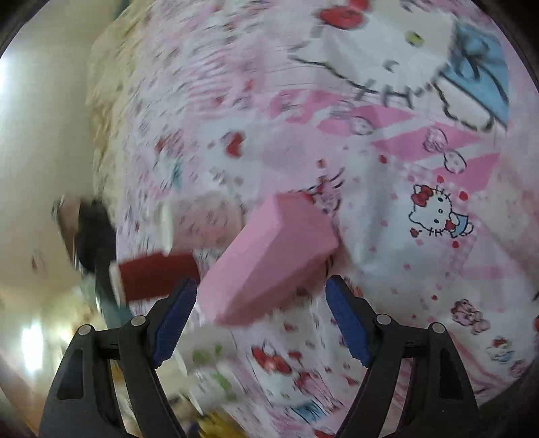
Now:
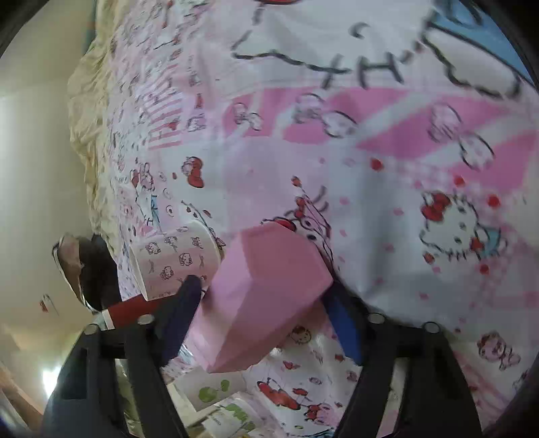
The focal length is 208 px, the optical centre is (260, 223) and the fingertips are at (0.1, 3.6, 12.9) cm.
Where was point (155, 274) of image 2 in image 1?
[184, 227]
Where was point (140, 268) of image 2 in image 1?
[172, 220]
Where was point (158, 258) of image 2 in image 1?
[187, 214]
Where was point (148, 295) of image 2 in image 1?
[173, 246]
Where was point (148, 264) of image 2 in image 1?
[178, 217]
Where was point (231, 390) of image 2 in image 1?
[221, 357]
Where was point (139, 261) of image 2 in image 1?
[172, 213]
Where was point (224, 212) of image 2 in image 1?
[256, 180]
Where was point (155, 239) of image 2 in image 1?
[183, 198]
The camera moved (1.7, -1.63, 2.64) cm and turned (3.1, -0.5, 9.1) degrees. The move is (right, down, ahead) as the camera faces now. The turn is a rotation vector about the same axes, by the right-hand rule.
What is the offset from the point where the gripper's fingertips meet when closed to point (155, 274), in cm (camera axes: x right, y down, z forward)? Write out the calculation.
Match in image 1: (184, 227)
Lens distortion: too large to triangulate
Depth by eye ~ 14.2 cm
Right of the camera ~ -8.1 cm
Down from the camera ~ 3.9 cm
Offset = (right, down, depth) - fingertips = (-8.1, 3.9, 14.2) - (0.1, 3.6, 12.9) = (-8.2, 0.3, 1.3) cm
Between the fingers? no
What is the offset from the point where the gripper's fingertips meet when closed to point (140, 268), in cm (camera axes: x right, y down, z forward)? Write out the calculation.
Match in image 1: (172, 220)
Lens distortion: too large to triangulate
Depth by eye ~ 13.7 cm
Right of the camera ~ -9.2 cm
Down from the camera ~ 3.4 cm
Offset = (right, down, depth) - fingertips = (-9.2, 3.4, 13.7) - (0.1, 3.6, 12.9) = (-9.3, -0.2, 0.8) cm
Between the fingers? no
